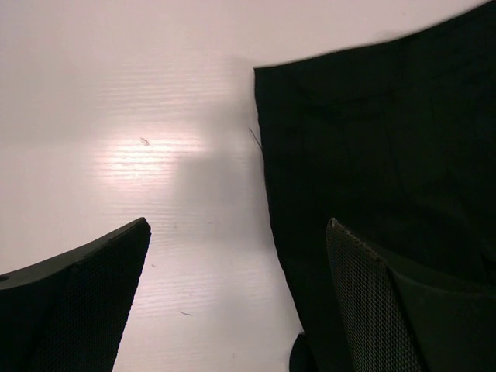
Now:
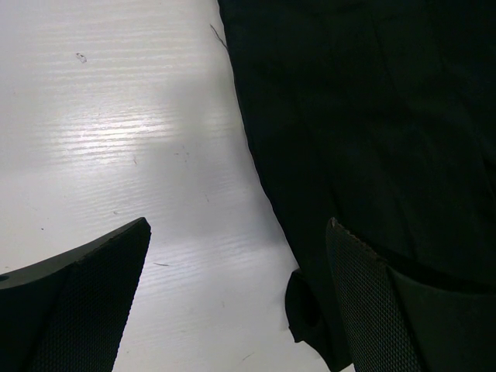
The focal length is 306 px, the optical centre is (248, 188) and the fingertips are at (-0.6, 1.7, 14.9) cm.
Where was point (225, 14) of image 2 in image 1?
[263, 121]
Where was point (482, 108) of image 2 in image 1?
[481, 209]
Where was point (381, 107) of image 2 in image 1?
[389, 201]
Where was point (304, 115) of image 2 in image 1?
[320, 202]
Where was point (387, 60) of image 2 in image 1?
[397, 161]
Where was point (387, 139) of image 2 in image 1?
[392, 230]
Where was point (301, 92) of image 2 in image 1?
[320, 183]
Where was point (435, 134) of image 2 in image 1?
[437, 228]
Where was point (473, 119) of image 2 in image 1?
[473, 218]
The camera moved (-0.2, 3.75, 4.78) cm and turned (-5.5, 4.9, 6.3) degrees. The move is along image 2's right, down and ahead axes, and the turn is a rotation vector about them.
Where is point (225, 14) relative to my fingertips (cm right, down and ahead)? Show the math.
In image 1: (263, 121)
Lens distortion: small
With the camera's turn undone = (263, 121) rotated by (5.5, -4.9, -6.3) degrees = (228, 90)
Shift in y = 90 - 14 = 76 px
Pixels from centre = 90 - 188 = -98 px
Depth = (focal length · move down - pixels from centre · move ahead) / shift = (306 · 3.75 - (-98) · 4.78) / 76 = (1147.5 - (-468.44)) / 76 = 1615.94 / 76 = 21.3 cm
Right of the camera ≈ -1.6 cm
Down from the camera ≈ -12.3 cm
From the fingertips = (right, down, depth) - fingertips = (-1.6, -12.3, 21.3) - (-0.6, 1.7, 14.9) = (-1.0, -14.0, 6.4) cm
If I closed now, would that point be between the fingertips? no
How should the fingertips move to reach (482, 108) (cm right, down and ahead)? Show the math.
In image 1: (481, 209)
Lens distortion: small
With the camera's turn undone = (481, 209) rotated by (5.5, -4.9, -6.3) degrees = (442, 156)
Shift in y = 156 - 108 = 48 px
Pixels from centre = 156 - 188 = -32 px
Depth = (focal length · move down - pixels from centre · move ahead) / shift = (306 · 3.75 - (-32) · 4.78) / 48 = (1147.5 - (-152.96)) / 48 = 1300.46 / 48 = 27.1 cm
Right of the camera ≈ 21.1 cm
Down from the camera ≈ -7.2 cm
From the fingertips = (right, down, depth) - fingertips = (21.1, -7.2, 27.1) - (-0.6, 1.7, 14.9) = (21.7, -8.9, 12.2) cm
If I closed now, would that point be between the fingertips? no
